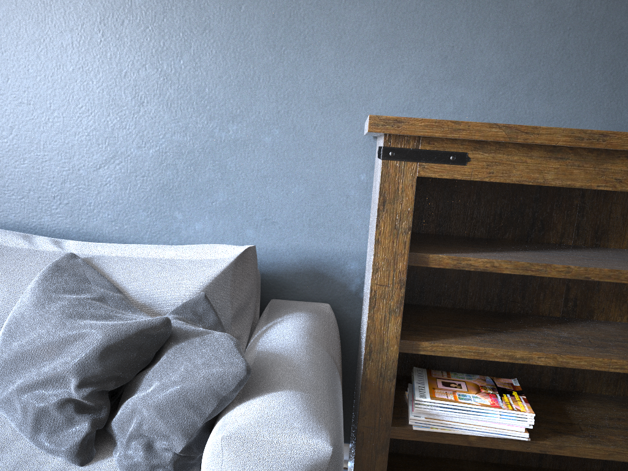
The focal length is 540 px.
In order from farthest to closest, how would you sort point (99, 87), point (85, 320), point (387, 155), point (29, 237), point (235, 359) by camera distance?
1. point (99, 87)
2. point (29, 237)
3. point (387, 155)
4. point (85, 320)
5. point (235, 359)

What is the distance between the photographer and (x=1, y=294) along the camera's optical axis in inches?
57.2

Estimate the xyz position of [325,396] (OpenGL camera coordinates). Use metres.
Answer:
(0.02, -0.32, -1.16)

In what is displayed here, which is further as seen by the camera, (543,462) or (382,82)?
(543,462)

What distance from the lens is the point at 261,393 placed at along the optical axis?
111cm

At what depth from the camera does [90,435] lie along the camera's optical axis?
1.13 meters

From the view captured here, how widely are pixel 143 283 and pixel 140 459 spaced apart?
0.51m

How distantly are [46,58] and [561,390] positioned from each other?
6.44 feet

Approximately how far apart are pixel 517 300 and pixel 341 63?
0.92 metres

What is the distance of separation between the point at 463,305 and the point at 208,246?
819mm

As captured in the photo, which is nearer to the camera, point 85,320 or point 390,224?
point 85,320

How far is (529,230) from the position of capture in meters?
1.67

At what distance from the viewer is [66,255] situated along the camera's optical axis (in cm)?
147

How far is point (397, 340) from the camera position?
4.50 ft

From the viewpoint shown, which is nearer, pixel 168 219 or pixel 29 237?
pixel 29 237

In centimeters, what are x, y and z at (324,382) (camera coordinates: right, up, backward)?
(2, -31, -122)

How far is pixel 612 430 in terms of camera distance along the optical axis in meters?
1.51

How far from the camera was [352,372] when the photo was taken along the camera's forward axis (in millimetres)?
1844

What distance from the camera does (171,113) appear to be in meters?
1.73

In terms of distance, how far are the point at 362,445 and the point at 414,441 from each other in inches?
18.5

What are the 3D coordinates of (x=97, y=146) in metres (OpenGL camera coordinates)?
(-0.71, 0.32, -1.77)

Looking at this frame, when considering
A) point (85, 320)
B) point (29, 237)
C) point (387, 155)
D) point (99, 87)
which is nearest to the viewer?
point (85, 320)

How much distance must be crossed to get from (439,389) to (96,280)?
976 millimetres
